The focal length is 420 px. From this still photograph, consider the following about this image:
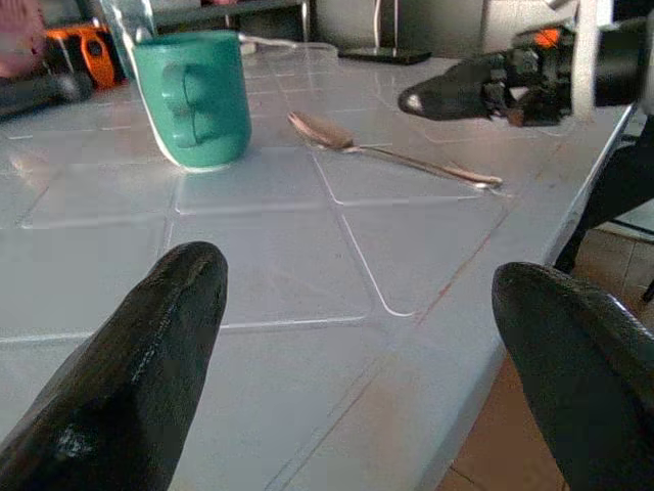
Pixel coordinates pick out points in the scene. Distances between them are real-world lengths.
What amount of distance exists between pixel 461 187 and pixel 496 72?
0.077 meters

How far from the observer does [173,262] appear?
3.34 inches

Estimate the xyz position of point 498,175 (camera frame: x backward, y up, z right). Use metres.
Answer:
(-0.304, 0.052, 0.125)

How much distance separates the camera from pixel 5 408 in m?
0.158

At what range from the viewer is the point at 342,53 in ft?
2.309

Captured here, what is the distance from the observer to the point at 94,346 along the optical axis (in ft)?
0.205

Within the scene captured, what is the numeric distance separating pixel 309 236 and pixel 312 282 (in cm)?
4.2

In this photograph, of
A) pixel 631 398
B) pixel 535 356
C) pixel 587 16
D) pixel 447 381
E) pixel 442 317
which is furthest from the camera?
pixel 587 16

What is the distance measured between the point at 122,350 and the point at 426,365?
0.130m

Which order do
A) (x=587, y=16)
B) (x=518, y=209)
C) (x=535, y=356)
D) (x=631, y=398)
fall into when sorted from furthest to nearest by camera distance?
1. (x=518, y=209)
2. (x=587, y=16)
3. (x=535, y=356)
4. (x=631, y=398)

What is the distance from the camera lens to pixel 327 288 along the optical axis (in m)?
0.206

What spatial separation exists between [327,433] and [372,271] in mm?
92

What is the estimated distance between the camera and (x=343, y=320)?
0.188 metres

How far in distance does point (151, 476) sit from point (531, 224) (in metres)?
0.244

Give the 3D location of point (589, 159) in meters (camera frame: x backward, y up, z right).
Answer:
(-0.323, 0.069, 0.205)

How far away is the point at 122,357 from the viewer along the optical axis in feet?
0.199

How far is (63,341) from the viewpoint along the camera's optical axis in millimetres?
185

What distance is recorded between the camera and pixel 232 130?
315mm

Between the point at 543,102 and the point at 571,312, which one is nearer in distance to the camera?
the point at 571,312

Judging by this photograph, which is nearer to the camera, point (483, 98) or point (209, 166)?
point (483, 98)

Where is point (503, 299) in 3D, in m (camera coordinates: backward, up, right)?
(-0.098, -0.013, 0.042)

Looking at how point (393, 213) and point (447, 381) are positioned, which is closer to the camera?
point (447, 381)

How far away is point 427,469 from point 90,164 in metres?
0.363
